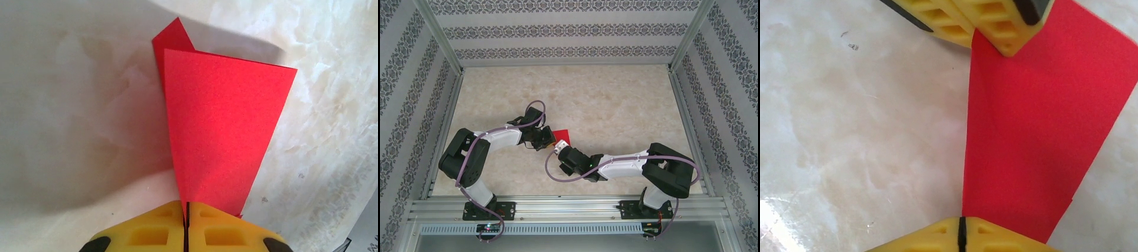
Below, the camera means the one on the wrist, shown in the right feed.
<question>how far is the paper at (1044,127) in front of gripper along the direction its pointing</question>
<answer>5.2 cm.</answer>
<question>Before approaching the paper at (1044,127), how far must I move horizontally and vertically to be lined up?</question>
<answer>Correction is 4.3 cm to the right and 1.9 cm up.</answer>
